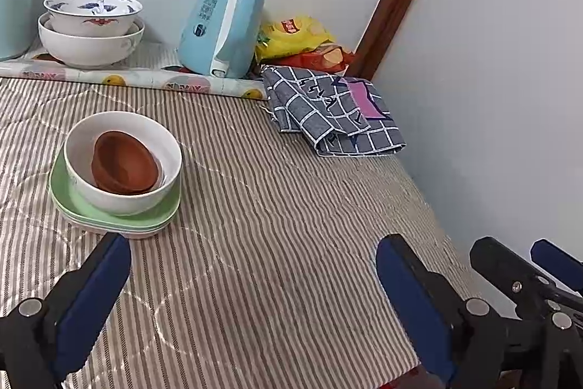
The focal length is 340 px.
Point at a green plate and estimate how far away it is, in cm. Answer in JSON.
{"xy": [65, 195], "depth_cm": 29.5}
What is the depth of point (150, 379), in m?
0.225
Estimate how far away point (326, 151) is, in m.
0.563
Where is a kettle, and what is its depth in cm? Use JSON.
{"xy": [218, 42], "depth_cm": 56.5}
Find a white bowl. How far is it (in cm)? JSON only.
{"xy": [80, 141], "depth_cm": 31.3}
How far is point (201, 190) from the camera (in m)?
0.416
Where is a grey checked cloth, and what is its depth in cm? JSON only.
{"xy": [340, 114], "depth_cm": 61.8}
